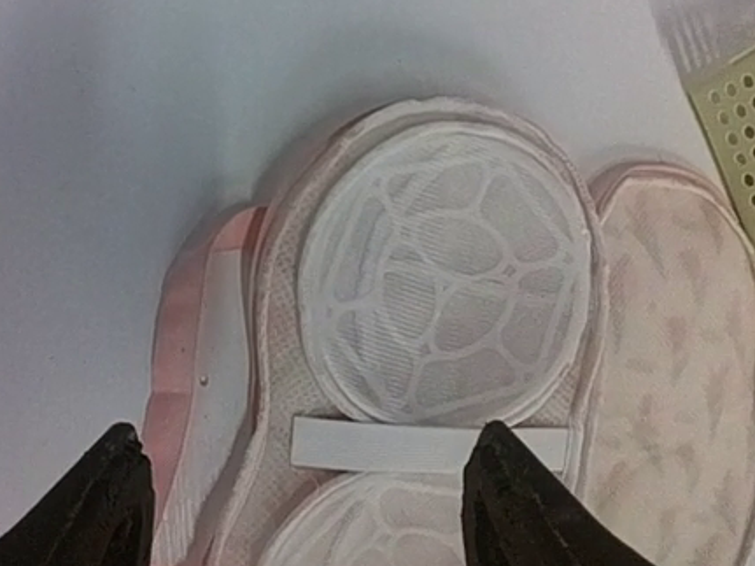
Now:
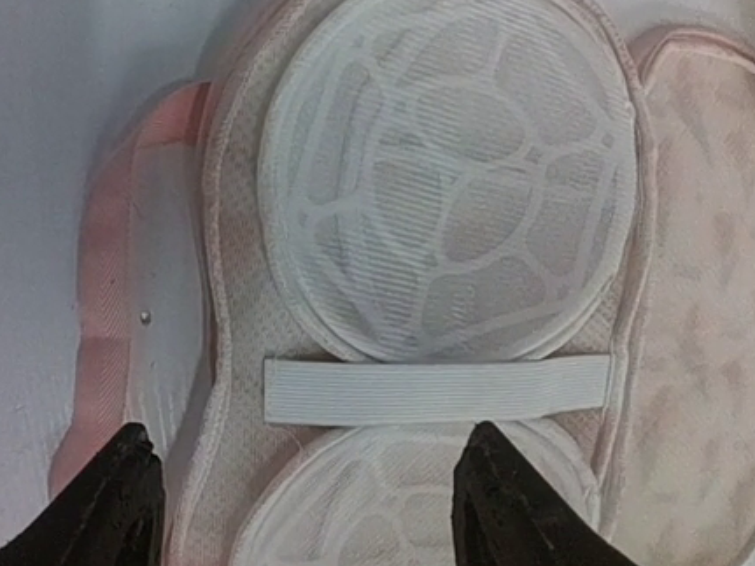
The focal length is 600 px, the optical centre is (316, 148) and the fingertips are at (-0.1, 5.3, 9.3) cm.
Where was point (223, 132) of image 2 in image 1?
[275, 245]
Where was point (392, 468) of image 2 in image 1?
[388, 509]
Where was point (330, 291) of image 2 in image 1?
[347, 367]
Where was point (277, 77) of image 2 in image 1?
[316, 207]
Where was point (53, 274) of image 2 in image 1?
[134, 341]
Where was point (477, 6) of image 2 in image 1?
[467, 156]
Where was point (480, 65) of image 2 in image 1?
[469, 201]
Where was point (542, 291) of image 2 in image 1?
[512, 376]
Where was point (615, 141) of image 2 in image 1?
[574, 260]
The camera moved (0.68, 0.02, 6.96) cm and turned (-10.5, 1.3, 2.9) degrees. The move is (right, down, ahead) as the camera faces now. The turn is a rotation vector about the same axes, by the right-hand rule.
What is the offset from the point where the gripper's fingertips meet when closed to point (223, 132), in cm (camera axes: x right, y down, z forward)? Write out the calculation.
In image 1: (275, 245)
Lens distortion: small
With the camera's turn undone = (275, 245) rotated by (10.5, -1.3, -2.9) degrees = (264, 137)
Parallax in x = 264 - 223 = 41 px
Pixels from centre = 264 - 316 = -52 px
Depth = (focal length × move right - pixels from centre × move ahead) / parallax = (600 × 0.68 - (-52) × 6.96) / 41 = (408 - (-361.92)) / 41 = 769.92 / 41 = 18.8 cm
Right of the camera = (x - centre x) × depth / focal length = (223 - 316) × 18.8 / 600 = -2.9 cm
Down from the camera = (y - centre y) × depth / focal length = (132 - 148) × 18.8 / 600 = -0.5 cm
Offset = (right, down, depth) - fingertips = (-2.9, -0.5, 18.8) - (-0.1, 5.3, 9.3) = (-2.8, -5.8, 9.5) cm
Between the fingers? no
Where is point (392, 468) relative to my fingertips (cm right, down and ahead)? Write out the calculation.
In image 1: (388, 509)
Lens distortion: too large to triangulate
Depth by eye ≈ 20.1 cm
Right of the camera ≈ 2.8 cm
Down from the camera ≈ 11.9 cm
Offset = (right, down, depth) - fingertips = (2.8, 11.9, 20.1) - (-0.1, 5.3, 9.3) = (2.9, 6.6, 10.8) cm
Between the fingers? no
